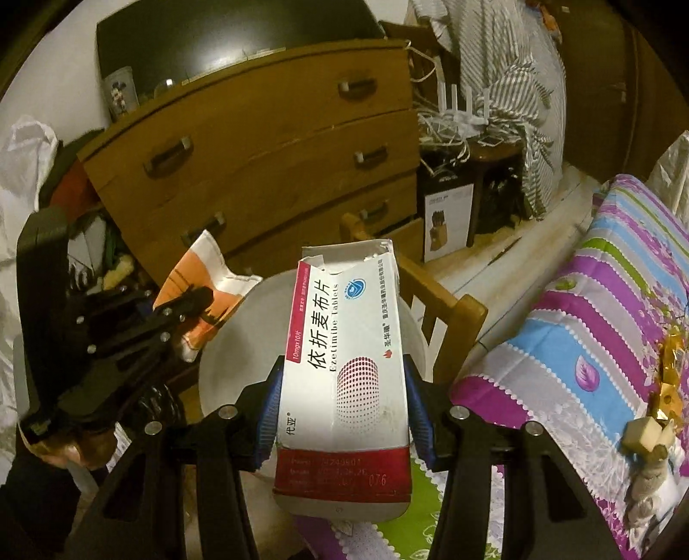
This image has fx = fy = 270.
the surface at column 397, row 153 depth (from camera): 25.4 inches.
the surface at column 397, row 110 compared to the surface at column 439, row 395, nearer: The surface at column 439, row 395.
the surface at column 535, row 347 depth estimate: 9.6 inches.
